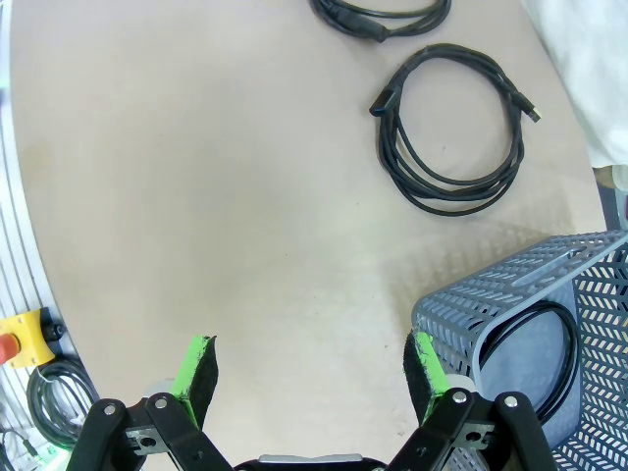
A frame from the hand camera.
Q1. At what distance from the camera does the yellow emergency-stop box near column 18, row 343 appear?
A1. ~13.5 in

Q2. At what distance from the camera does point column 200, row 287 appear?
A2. ~11.3 in

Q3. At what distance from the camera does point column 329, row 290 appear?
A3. ~11.8 in

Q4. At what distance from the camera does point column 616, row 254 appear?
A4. ~10.0 in

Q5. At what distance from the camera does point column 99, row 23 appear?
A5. ~10.4 in

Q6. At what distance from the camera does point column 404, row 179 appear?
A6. ~11.5 in

